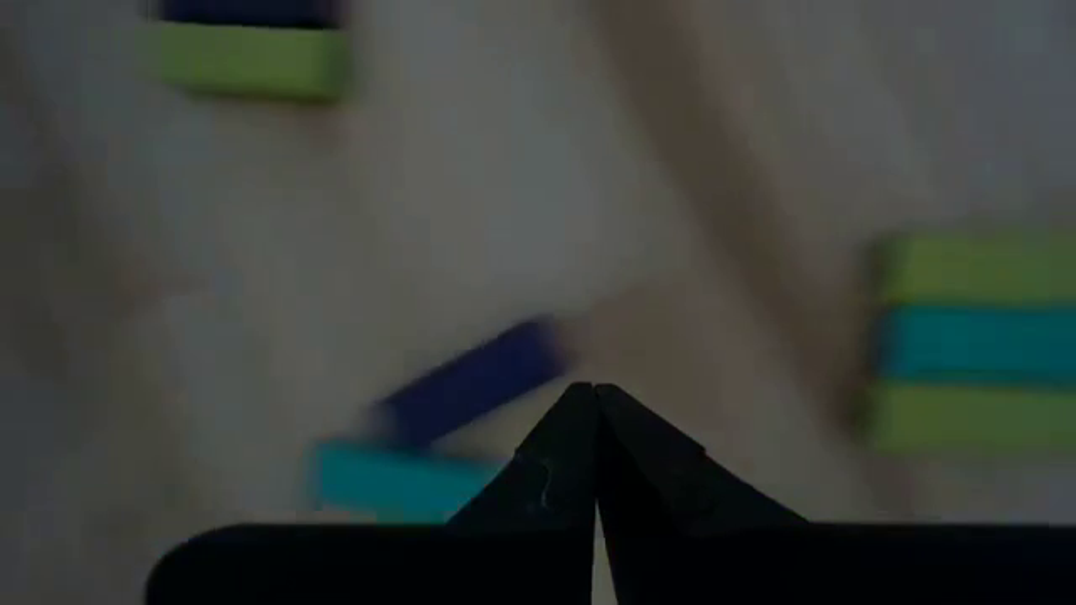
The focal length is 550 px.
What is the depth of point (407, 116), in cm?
22.0
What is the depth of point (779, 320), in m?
0.201
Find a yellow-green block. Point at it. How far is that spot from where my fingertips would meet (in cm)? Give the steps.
Where the fingertips would meet: pixel (595, 399), depth ≈ 10.9 cm
Yellow-green block: pixel (226, 59), depth ≈ 21.6 cm
Forward = object depth - fingertip depth = 21.6 - 10.9 = 10.7 cm
Right of the fingertips ≈ -13.7 cm
Down from the fingertips ≈ -11.7 cm
Distance = √(forward² + right² + down²) = √(10.7² + (-13.7)² + (-11.7)²) = 21.0 cm
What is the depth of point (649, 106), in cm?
20.5
